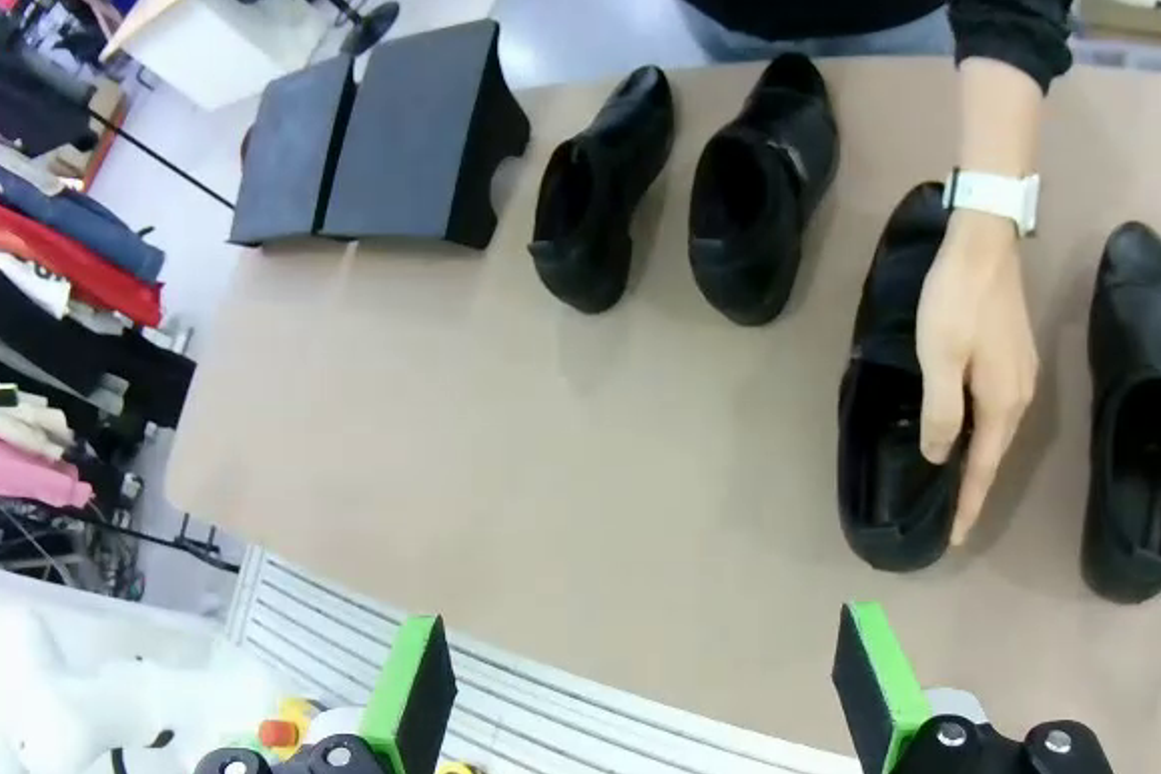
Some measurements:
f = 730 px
the shoe at (766, 169) observed depth (cm) ... 50.2
the shoe at (766, 169) span across (cm) ... 9.4
